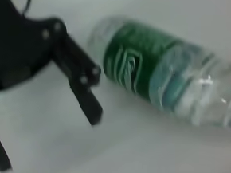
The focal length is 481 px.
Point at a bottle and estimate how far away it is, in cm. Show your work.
Location: (178, 81)
Opposite edges: (174, 116), (206, 49)
Apparent size = sqrt((206 - 174)**2 + (116 - 49)**2) = 74 px
Physical size ~ 5.7 cm
Depth = focal length * physical size / apparent size = 481 * 5.7 / 74 = 37.1 cm
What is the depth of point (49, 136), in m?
0.445
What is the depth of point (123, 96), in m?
0.443
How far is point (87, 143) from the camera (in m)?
0.424
